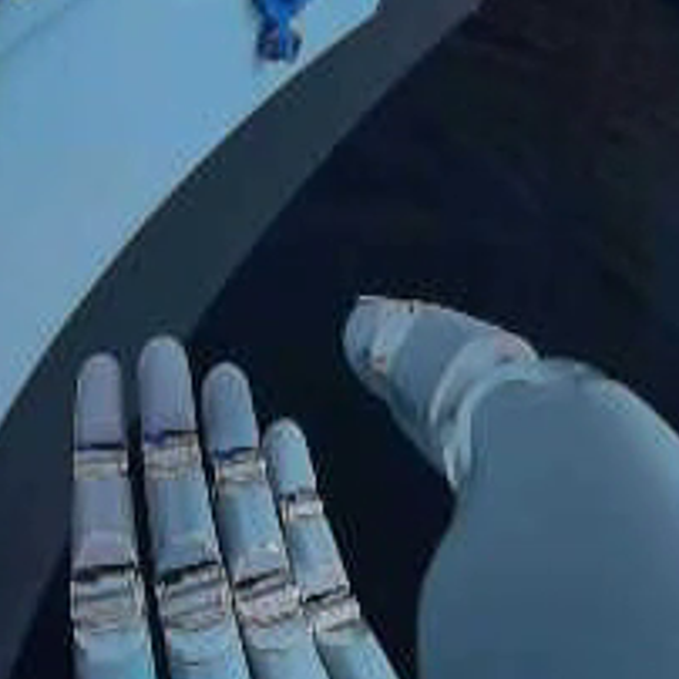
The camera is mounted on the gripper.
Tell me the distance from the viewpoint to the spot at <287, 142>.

It's 38.1 cm away.

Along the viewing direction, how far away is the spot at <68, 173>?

Looks like 18.3 cm.

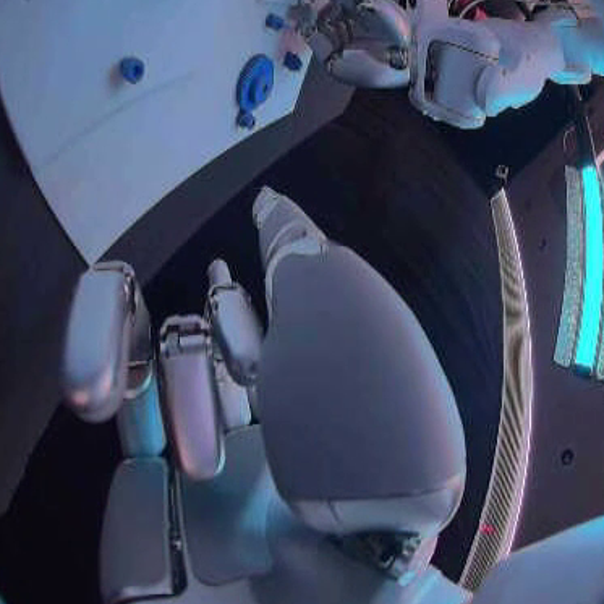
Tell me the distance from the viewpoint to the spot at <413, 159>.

It's 127.0 cm away.

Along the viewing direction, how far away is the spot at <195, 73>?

Looks like 13.9 cm.

